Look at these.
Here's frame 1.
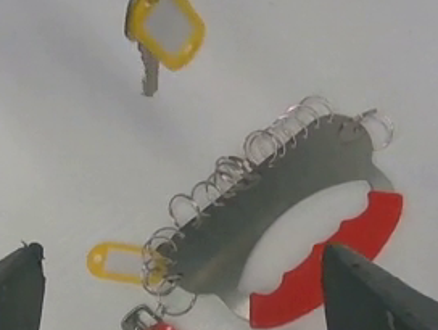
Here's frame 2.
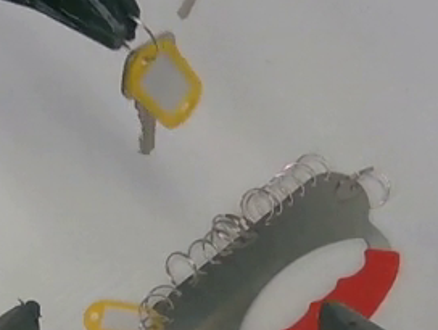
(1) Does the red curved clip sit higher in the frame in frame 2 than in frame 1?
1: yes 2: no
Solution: 2: no
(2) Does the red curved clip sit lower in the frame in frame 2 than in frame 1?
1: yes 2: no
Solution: 1: yes
